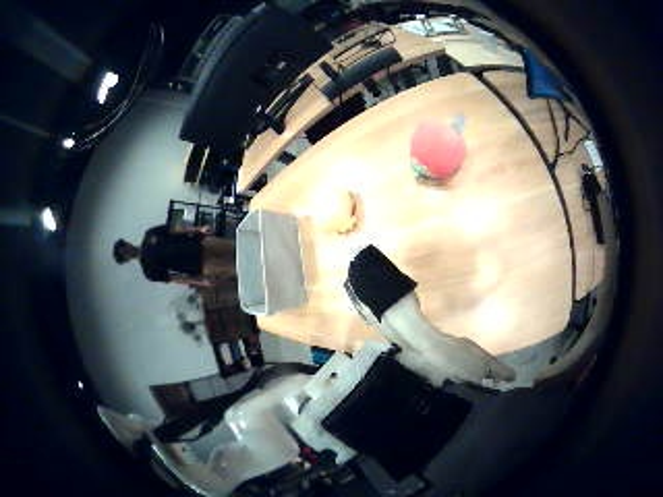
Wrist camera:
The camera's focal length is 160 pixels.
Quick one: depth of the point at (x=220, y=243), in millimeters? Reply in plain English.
The image puts the point at (x=220, y=243) at a depth of 1430 millimeters.
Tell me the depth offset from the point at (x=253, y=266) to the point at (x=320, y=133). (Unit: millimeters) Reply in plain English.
The point at (x=320, y=133) sits deeper in the scene than the point at (x=253, y=266), by 269 millimeters.
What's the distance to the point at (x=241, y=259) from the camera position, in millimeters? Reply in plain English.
Seen from the camera, the point at (x=241, y=259) lies at a depth of 583 millimeters.
